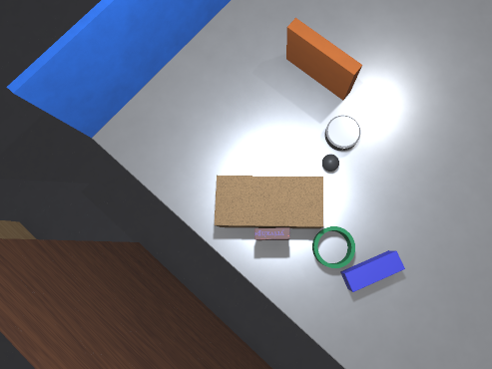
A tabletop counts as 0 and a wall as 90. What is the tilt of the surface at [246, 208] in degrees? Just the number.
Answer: 0
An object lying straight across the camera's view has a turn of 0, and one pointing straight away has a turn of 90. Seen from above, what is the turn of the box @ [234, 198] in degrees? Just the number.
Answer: 2
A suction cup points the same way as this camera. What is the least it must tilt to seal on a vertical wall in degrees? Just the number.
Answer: 78
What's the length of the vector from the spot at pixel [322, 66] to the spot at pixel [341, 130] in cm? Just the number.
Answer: 15.9
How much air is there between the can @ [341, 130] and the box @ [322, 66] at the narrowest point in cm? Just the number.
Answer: 5.2
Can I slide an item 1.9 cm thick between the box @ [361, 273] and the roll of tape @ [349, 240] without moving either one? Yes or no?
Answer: no
